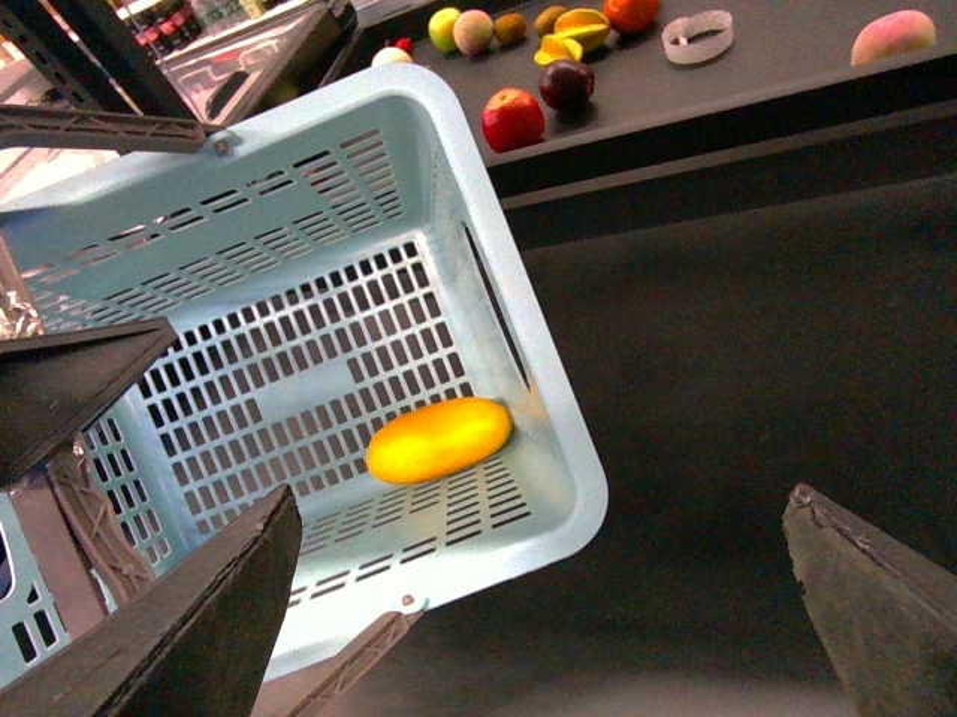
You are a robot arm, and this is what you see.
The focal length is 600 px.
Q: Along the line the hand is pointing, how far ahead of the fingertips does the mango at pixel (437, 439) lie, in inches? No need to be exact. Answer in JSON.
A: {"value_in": 11}
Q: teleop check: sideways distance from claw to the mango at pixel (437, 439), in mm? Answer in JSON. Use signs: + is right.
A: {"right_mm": -41}
